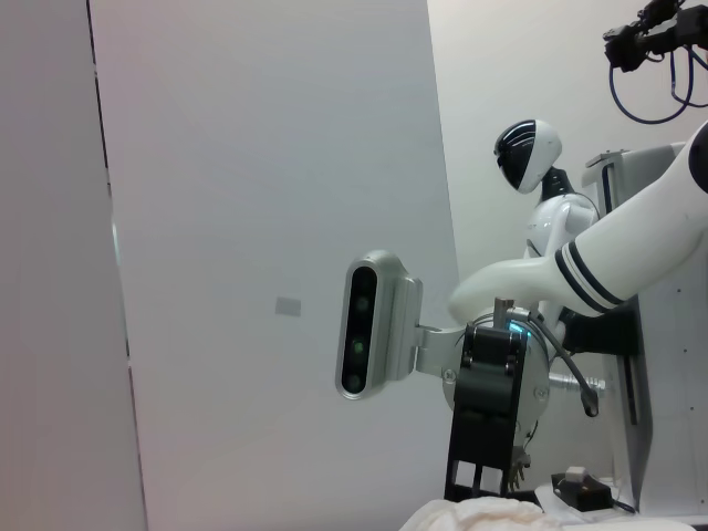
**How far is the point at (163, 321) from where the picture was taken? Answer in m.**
Estimated at 0.812 m.

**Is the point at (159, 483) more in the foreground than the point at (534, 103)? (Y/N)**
Y

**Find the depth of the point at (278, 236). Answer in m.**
Approximately 0.796 m.

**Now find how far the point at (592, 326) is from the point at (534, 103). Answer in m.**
roughly 0.971 m

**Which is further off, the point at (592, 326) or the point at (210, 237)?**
That's the point at (592, 326).

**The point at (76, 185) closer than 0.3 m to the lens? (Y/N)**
N

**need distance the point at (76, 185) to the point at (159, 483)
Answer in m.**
It comes to 0.365 m.

